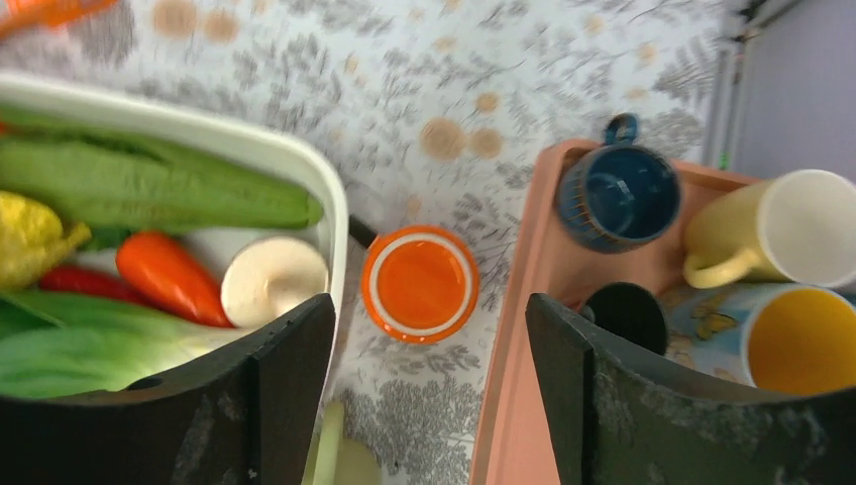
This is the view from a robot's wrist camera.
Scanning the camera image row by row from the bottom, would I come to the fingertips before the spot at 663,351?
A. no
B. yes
A
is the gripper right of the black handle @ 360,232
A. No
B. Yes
B
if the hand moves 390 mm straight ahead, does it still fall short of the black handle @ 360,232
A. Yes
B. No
B
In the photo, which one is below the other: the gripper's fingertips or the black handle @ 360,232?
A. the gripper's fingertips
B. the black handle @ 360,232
A
